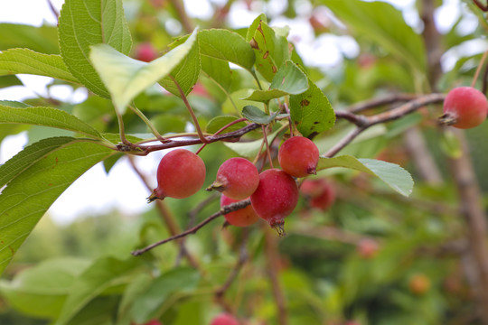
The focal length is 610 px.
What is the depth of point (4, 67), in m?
0.26
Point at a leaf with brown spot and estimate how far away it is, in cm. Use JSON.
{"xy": [312, 111], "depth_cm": 27.0}
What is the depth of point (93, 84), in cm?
25.6
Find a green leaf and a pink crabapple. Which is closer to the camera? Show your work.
Green leaf: pixel (134, 70), depth ~ 20.9 cm
Pink crabapple: pixel (275, 198), depth ~ 25.6 cm
Comparison: 20.9 < 25.6
Answer: green leaf
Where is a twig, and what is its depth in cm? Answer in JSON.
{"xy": [196, 227], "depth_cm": 27.9}
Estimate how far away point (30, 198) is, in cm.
26.8
